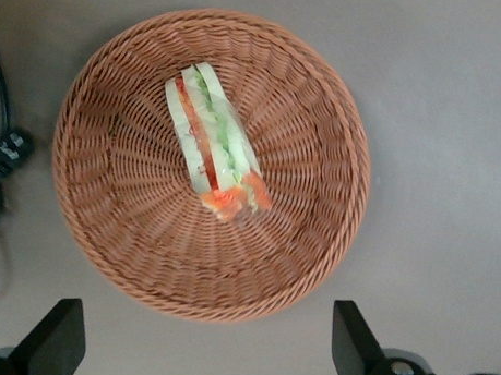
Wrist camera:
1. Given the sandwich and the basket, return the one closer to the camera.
sandwich
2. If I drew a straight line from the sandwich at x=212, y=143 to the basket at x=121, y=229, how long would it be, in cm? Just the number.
17.6
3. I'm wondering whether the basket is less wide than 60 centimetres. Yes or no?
yes
